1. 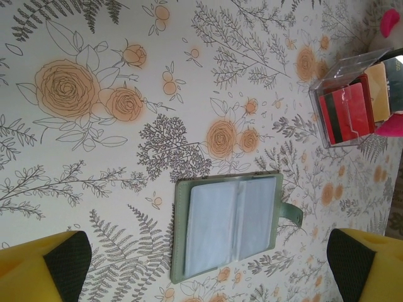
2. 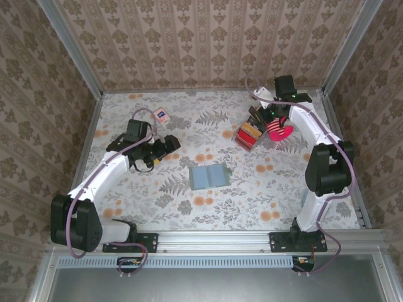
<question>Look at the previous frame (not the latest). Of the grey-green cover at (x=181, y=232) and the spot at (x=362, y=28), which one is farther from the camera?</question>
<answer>the spot at (x=362, y=28)</answer>
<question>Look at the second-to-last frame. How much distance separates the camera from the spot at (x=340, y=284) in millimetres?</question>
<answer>85 millimetres</answer>
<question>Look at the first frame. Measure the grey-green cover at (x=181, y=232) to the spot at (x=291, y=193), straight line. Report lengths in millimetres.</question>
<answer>184 millimetres</answer>
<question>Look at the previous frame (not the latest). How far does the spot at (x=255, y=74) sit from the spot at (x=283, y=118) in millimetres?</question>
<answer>74 millimetres</answer>
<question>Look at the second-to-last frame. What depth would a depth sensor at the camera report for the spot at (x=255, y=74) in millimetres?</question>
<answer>276 millimetres</answer>
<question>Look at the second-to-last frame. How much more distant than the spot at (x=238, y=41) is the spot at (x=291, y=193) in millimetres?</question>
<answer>95 millimetres</answer>
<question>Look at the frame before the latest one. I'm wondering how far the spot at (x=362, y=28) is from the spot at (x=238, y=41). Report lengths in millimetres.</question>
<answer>292 millimetres</answer>
